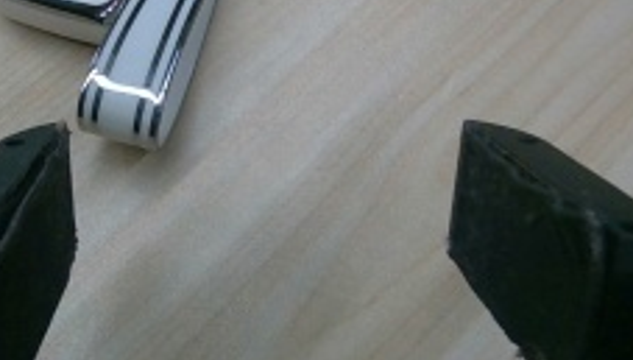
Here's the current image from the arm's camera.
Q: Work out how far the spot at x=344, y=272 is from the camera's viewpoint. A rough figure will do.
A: Measured from the camera, the spot at x=344, y=272 is 13 centimeters away.
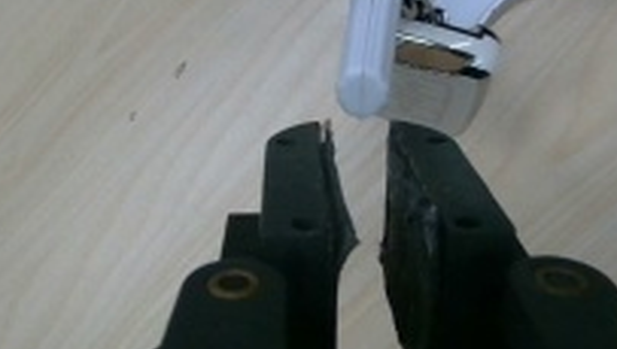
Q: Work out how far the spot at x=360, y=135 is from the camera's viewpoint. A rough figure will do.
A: Measured from the camera, the spot at x=360, y=135 is 30 centimeters away.
